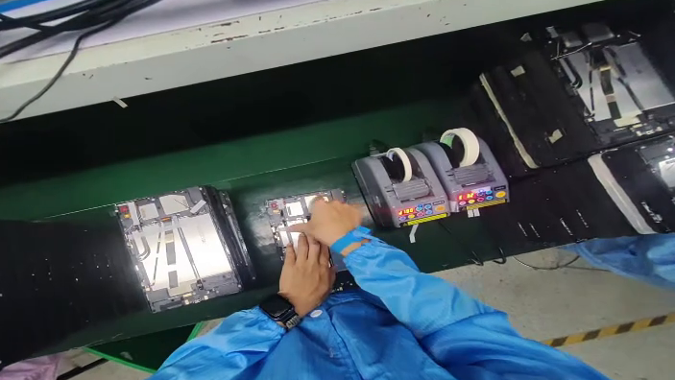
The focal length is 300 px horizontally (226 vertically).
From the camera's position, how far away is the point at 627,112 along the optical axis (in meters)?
0.498

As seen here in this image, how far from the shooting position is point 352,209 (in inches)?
18.83

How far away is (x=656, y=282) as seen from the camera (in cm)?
94.7

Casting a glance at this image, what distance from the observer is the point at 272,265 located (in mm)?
636

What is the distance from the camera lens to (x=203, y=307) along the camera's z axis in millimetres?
594

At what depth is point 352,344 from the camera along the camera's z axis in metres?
0.305

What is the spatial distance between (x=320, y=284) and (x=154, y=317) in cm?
39.8

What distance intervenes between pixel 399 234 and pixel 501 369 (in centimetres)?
39.3

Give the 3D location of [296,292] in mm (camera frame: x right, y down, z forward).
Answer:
(-62, 203, 426)

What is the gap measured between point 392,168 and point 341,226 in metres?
0.255

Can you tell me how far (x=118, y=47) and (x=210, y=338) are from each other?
0.419 metres

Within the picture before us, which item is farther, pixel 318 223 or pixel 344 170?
pixel 344 170

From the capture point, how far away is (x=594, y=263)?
1.149 m

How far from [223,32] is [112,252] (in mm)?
609

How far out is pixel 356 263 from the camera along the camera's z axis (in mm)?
404

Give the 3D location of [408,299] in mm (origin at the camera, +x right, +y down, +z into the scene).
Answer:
(89, 185, 379)

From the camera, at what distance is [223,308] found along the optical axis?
24.11 inches

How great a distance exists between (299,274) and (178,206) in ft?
0.811

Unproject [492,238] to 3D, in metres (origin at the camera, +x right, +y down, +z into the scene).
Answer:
(0.330, 0.143, 0.692)
